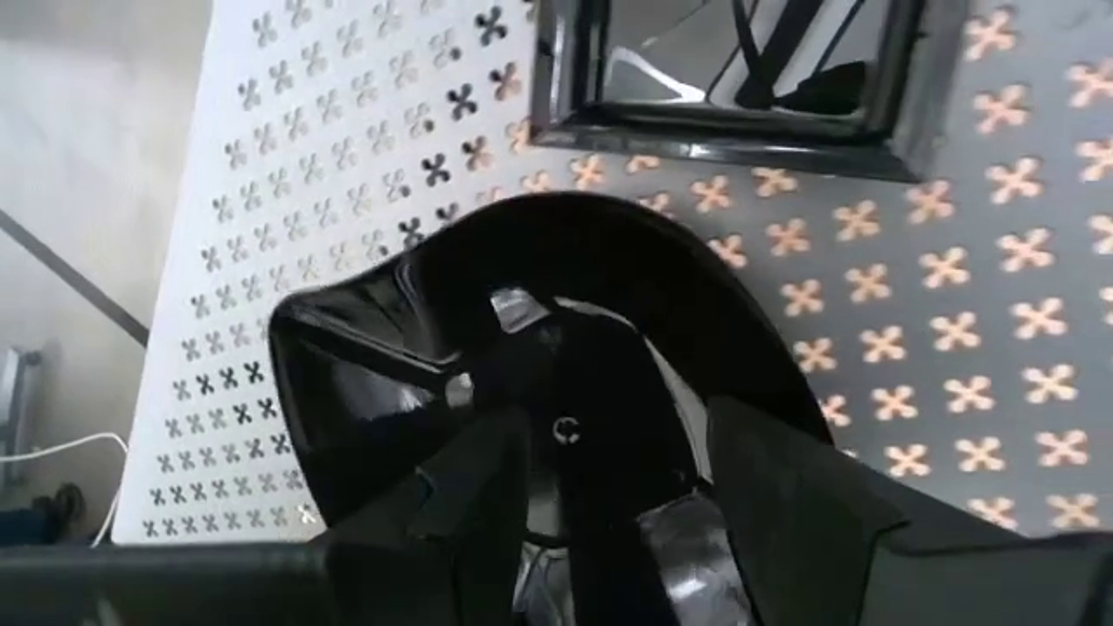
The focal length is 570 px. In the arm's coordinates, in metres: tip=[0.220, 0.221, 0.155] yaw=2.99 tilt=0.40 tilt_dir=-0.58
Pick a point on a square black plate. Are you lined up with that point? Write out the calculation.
Square black plate: pixel (731, 79)
Spot straight below the gripper: (613, 416)
Offset right in the picture ≈ 0.019 m
Offset up in the picture ≈ 0.062 m
Picture right, in the arm's axes = (cos(yaw), sin(yaw)) = (cos(2.99), sin(2.99)) = (-0.989, 0.151)
Picture up, in the arm's axes = (-sin(yaw), cos(yaw)) = (-0.151, -0.989)
Move = offset right × picture right + offset up × picture up = 0.019 × (-0.989, 0.151) + 0.062 × (-0.151, -0.989) = (-0.028, -0.058) m
New position = tip + move = (0.220, 0.221) + (-0.028, -0.058) = (0.192, 0.163) m
Distance to move = √((-0.028)² + (-0.058)²) = 0.064 m
Lined up (within 0.02 m)? 0.064 ≥ 0.02, so no
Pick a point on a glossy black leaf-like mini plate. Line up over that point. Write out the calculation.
Glossy black leaf-like mini plate: pixel (592, 253)
Spot straight below the gripper: (613, 416)
Offset right in the picture ≈ -0.004 m
Offset up in the picture ≈ 0.032 m
Picture right, in the arm's axes = (cos(yaw), sin(yaw)) = (cos(2.99), sin(2.99)) = (-0.989, 0.151)
Picture up, in the arm's axes = (-sin(yaw), cos(yaw)) = (-0.151, -0.989)
Move = offset right × picture right + offset up × picture up = -0.004 × (-0.989, 0.151) + 0.032 × (-0.151, -0.989) = (-0.001, -0.032) m
New position = tip + move = (0.220, 0.221) + (-0.001, -0.032) = (0.219, 0.189) m
Distance to move = √((-0.001)² + (-0.032)²) = 0.032 m
Lined up already (within 0.02 m)? 0.032 ≥ 0.02, so no
